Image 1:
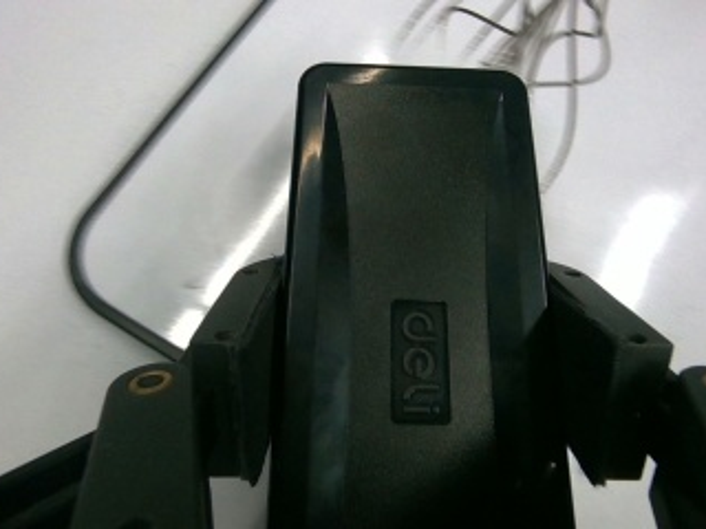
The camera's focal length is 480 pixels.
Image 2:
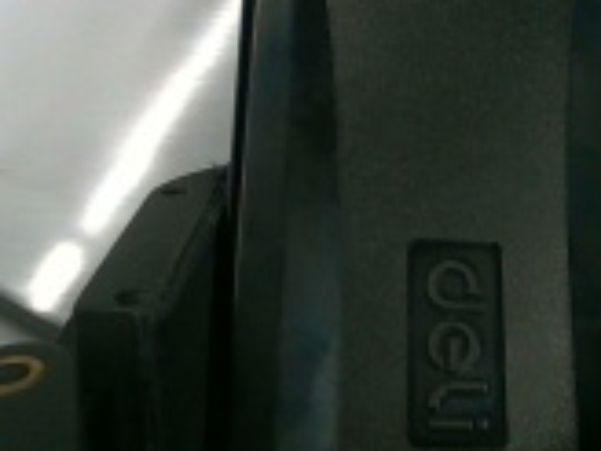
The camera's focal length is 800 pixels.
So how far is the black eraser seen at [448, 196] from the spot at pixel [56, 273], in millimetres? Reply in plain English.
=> 63 mm
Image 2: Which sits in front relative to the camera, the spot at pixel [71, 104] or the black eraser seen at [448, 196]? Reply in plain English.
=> Going with the black eraser seen at [448, 196].
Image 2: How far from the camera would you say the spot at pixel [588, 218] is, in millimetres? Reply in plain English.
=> 78 mm.
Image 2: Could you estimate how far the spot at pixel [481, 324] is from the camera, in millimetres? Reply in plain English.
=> Roughly 76 mm.
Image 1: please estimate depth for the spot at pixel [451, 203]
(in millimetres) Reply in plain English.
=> Somewhere near 83 mm.
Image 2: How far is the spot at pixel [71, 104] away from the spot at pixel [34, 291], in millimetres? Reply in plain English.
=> Roughly 29 mm.
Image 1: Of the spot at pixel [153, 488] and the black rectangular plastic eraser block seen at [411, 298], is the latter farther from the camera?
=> yes
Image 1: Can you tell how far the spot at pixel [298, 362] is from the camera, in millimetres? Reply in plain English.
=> Somewhere near 76 mm.
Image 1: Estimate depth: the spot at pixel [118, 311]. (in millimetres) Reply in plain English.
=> It's about 116 mm away.
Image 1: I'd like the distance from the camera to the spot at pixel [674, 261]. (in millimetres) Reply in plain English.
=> 120 mm or so.
